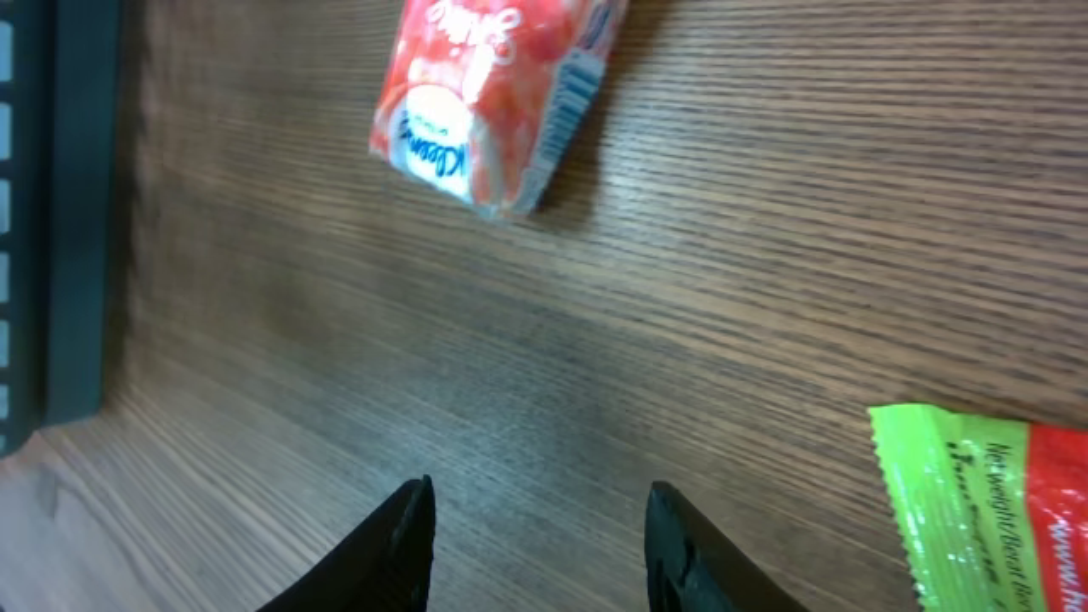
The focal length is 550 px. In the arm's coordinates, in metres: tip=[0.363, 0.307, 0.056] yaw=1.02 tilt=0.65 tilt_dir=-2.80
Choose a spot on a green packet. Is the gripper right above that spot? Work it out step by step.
Green packet: at (983, 475)
Where the gripper would land: (656, 426)
Offset right in the picture ≈ 0.068 m
Offset up in the picture ≈ 0.003 m
Picture right, in the arm's axes = (cos(yaw), sin(yaw)) = (cos(1.02), sin(1.02)) = (0.523, 0.852)
Picture up, in the arm's axes = (-sin(yaw), cos(yaw)) = (-0.852, 0.523)
Move = offset right · picture right + offset up · picture up = 0.068 · (0.523, 0.852) + 0.003 · (-0.852, 0.523) = (0.033, 0.060) m
New position = tip + move = (0.363, 0.307) + (0.033, 0.060) = (0.396, 0.367) m
Length of the move = √(0.033² + 0.060²) = 0.068 m
Lined up (within 0.02 m)? 0.068 ≥ 0.02, so no
